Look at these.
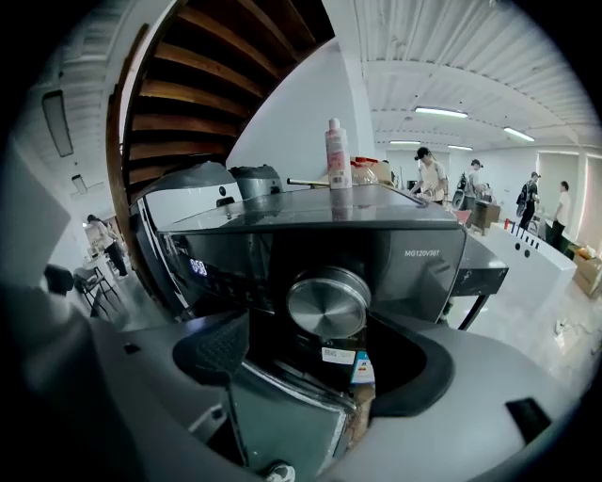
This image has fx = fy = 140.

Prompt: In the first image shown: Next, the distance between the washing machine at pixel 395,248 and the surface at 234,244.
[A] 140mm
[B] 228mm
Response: [A]

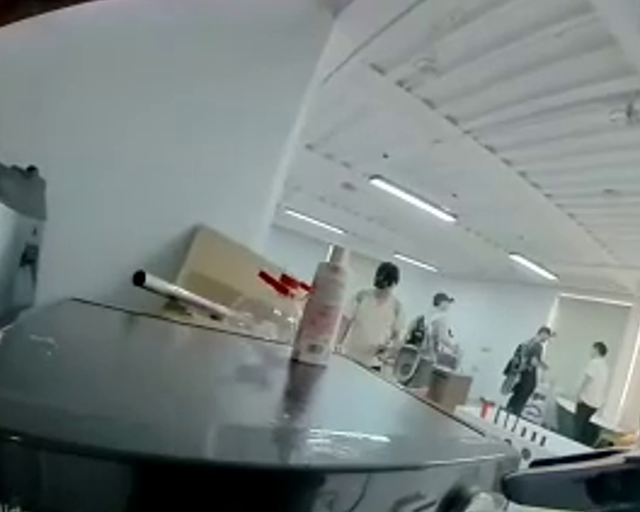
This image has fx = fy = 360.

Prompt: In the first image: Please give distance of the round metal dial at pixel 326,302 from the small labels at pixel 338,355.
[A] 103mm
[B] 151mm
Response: [A]

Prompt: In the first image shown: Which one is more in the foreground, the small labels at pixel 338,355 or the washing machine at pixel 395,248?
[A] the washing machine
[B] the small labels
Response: [A]

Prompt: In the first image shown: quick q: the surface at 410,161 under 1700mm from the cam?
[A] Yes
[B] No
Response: [B]

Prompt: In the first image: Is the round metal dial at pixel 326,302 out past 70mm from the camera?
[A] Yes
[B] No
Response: [A]

